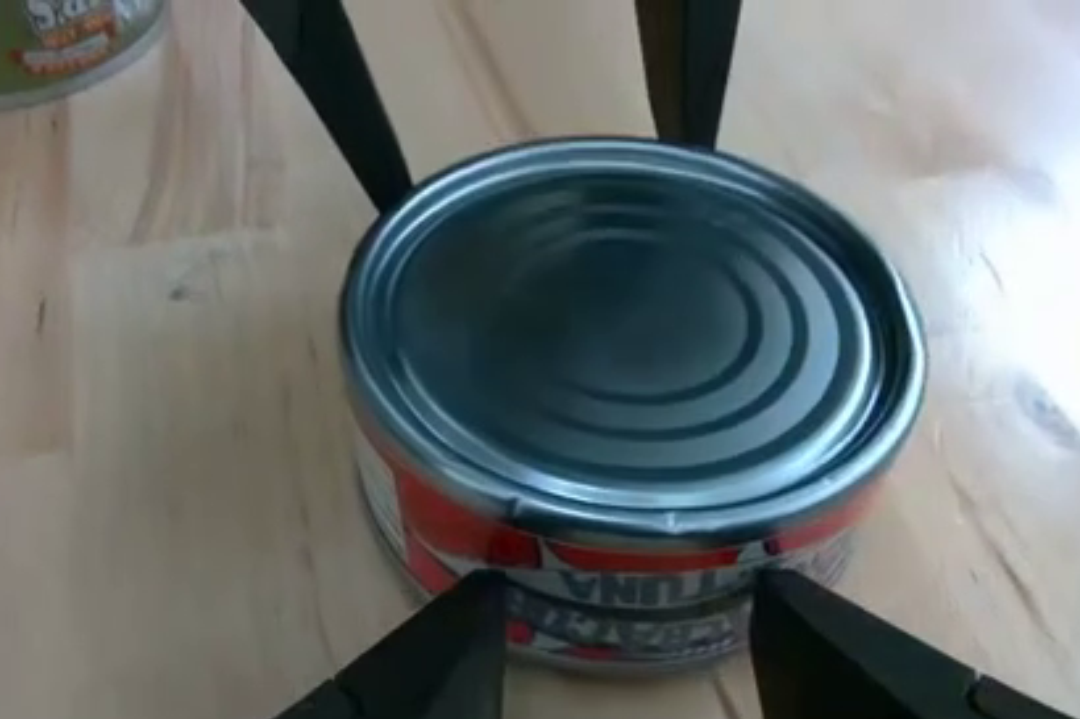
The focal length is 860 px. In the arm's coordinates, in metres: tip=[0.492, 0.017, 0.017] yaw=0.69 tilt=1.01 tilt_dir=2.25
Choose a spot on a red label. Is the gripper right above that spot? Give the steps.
Red label: at (636, 593)
Going straight down, the gripper lands at: (647, 614)
Error right in the image ≈ -0.001 m
Error up in the image ≈ 0.000 m
Image right, in the arm's axes = (cos(yaw), sin(yaw)) = (cos(0.69), sin(0.69)) = (0.771, 0.637)
Image up, in the arm's axes = (-sin(yaw), cos(yaw)) = (-0.637, 0.771)
Move = error right × image right + error up × image up = -0.001 × (0.771, 0.637) + 0.000 × (-0.637, 0.771) = (-0.001, -0.001) m
Goal = tip + move = (0.492, 0.017) + (-0.001, -0.001) = (0.491, 0.016) m
Distance to move = √((-0.001)² + (-0.001)²) = 0.001 m
Lined up (within 0.02 m)? 0.001 < 0.02, so yes
